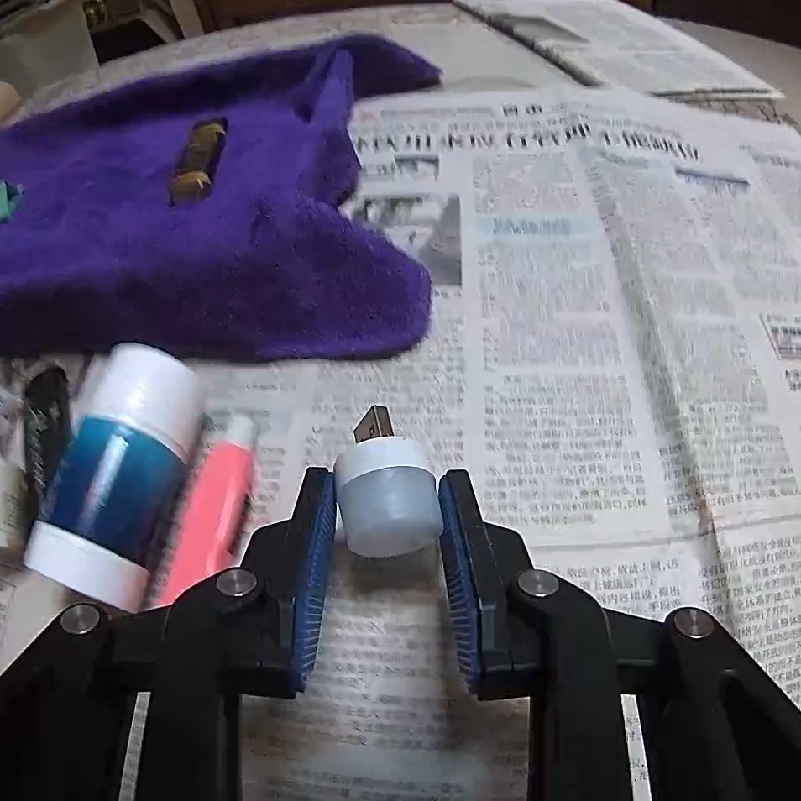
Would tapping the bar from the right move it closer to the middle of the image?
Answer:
No.
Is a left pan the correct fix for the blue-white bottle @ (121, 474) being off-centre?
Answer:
Yes.
